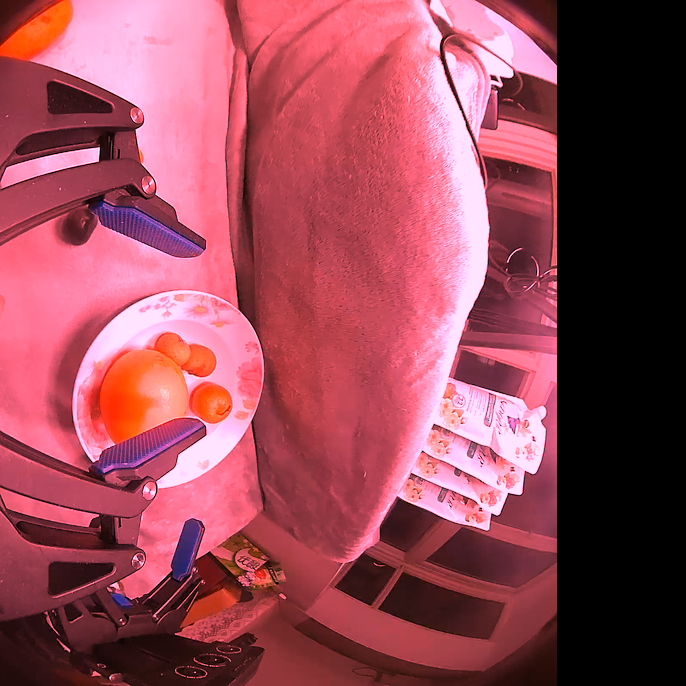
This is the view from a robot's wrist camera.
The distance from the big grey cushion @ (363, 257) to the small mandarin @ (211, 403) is 0.17 m.
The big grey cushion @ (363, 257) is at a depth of 0.15 m.
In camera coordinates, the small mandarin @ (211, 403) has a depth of 0.22 m.
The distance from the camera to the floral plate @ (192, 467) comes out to 0.23 m.
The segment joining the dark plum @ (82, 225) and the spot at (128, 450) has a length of 0.13 m.
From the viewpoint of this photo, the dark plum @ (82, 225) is 0.12 m away.
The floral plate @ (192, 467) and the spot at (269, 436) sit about 0.11 m from each other.
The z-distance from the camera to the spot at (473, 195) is 0.11 m.
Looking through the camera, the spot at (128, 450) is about 0.08 m away.
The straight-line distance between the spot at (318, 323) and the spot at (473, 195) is 0.14 m.
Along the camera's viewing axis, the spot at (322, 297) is 0.18 m out.
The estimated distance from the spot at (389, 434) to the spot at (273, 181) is 0.22 m.
